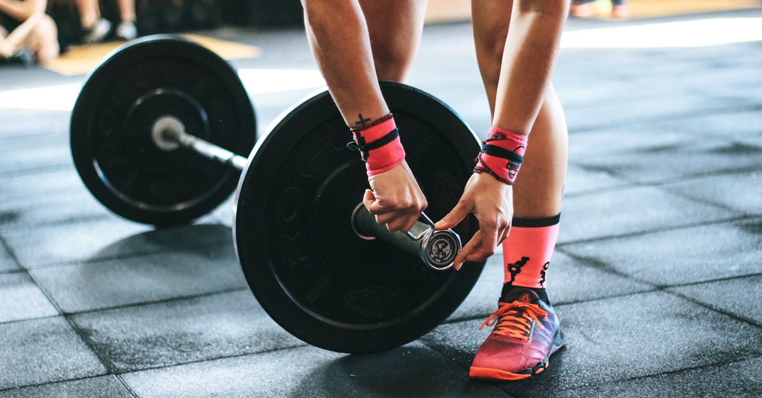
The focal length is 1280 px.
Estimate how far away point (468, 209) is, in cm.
185.1
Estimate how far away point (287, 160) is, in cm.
207.3
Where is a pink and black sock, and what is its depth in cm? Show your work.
Pixel: (529, 253)
Endpoints: (504, 296), (538, 218)
Size in the image = √((538 - 504)² + (296 - 218)²) = 85 px
True size ≈ 14.3 cm
Distance = focal length · true size / size in the image = 1280 · 14.3 / 85 = 215.3 cm
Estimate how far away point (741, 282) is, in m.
2.45
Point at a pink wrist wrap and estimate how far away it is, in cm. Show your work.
Pixel: (378, 145)
Endpoints: (373, 121), (385, 171)
Size in the image = √((385 - 373)² + (171 - 121)²) = 51 px
True size ≈ 7.4 cm
Distance = focal length · true size / size in the image = 1280 · 7.4 / 51 = 185.7 cm
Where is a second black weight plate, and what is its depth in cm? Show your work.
Pixel: (322, 233)
Endpoints: (320, 345), (384, 82)
Size in the image = √((384 - 320)² + (345 - 82)²) = 271 px
True size ≈ 44.7 cm
Distance = focal length · true size / size in the image = 1280 · 44.7 / 271 = 211.1 cm
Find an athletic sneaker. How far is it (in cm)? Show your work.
Pixel: (518, 338)
Endpoints: (488, 379), (543, 302)
Size in the image = √((543 - 488)² + (379 - 302)²) = 95 px
True size ≈ 15.7 cm
Distance = focal length · true size / size in the image = 1280 · 15.7 / 95 = 211.5 cm
